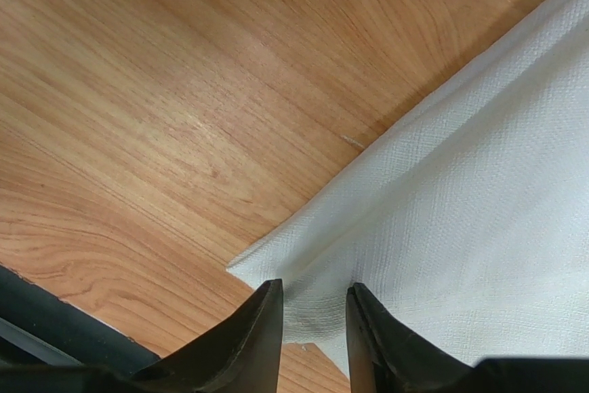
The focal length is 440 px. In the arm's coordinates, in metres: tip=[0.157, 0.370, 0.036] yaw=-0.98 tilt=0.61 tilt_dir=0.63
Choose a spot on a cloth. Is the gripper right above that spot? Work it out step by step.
Cloth: at (538, 216)
Where the gripper would land: (314, 279)
Gap right in the image ≈ 0.080 m
Gap up in the image ≈ 0.024 m
Image right, in the arm's axes = (cos(yaw), sin(yaw)) = (cos(-0.98), sin(-0.98)) = (0.557, -0.830)
Image up, in the arm's axes = (-sin(yaw), cos(yaw)) = (0.830, 0.557)
Move = gap right * image right + gap up * image up = 0.080 * (0.557, -0.830) + 0.024 * (0.830, 0.557) = (0.064, -0.053) m
Goal = tip + move = (0.157, 0.370) + (0.064, -0.053) = (0.221, 0.317) m
Distance to move = sqrt(0.064^2 + (-0.053)^2) = 0.083 m
Lined up (within 0.02 m)? 0.083 >= 0.02, so no
